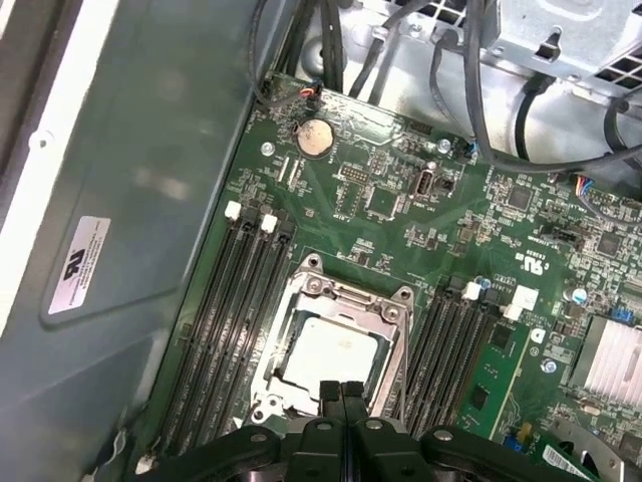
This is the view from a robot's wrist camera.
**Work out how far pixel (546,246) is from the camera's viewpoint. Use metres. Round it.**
0.23 metres

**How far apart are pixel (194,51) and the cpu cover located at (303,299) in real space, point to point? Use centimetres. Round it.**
13 centimetres

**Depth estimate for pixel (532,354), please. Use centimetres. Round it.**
23 centimetres

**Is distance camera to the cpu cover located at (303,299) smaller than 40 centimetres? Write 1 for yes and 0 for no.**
1

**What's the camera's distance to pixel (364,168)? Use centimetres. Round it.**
23 centimetres

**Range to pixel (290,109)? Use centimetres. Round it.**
23 centimetres

